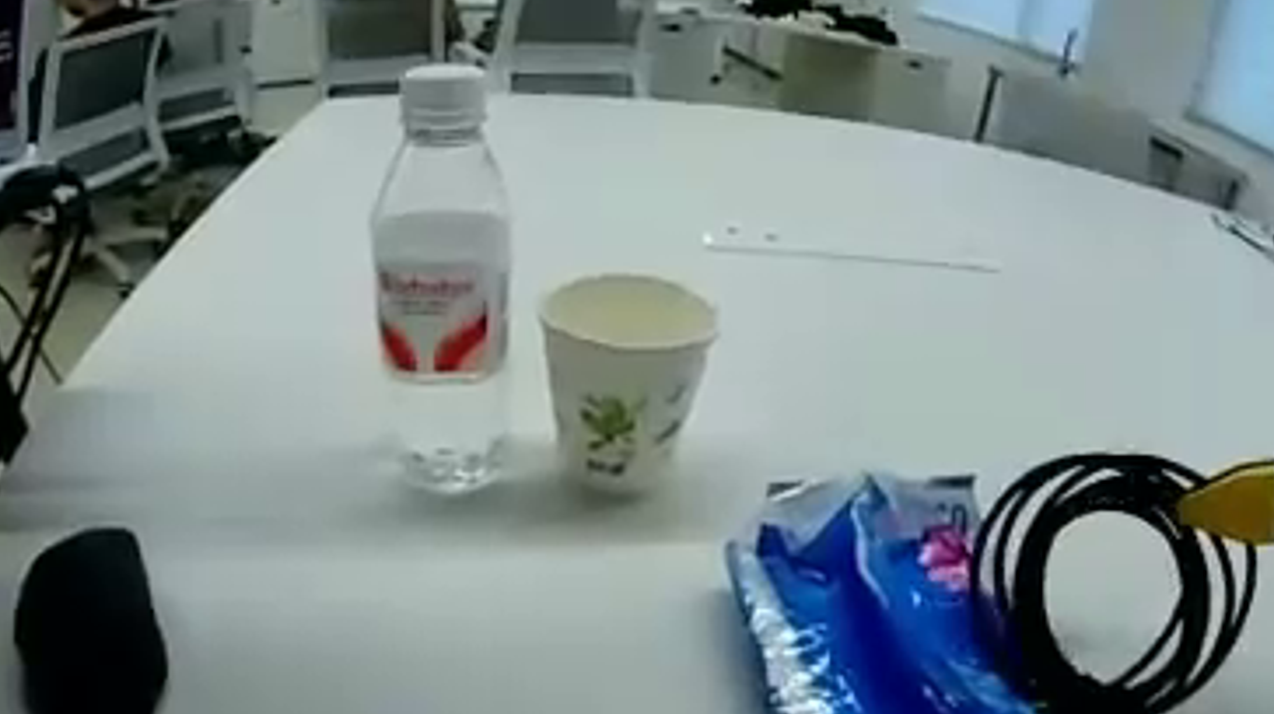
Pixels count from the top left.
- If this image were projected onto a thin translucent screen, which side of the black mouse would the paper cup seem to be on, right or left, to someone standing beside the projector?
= right
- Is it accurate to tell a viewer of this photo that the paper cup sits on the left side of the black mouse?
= no
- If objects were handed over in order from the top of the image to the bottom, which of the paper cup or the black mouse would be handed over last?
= the black mouse
